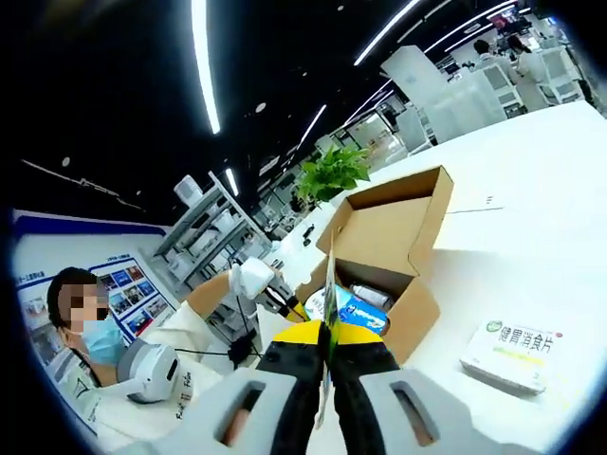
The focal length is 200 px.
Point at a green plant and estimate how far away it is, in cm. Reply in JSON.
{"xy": [336, 172], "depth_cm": 84.2}
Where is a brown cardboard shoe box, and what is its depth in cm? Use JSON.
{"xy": [384, 227], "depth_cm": 34.9}
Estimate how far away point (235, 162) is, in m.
4.22
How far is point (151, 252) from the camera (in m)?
2.16
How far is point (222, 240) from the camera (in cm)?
241.4
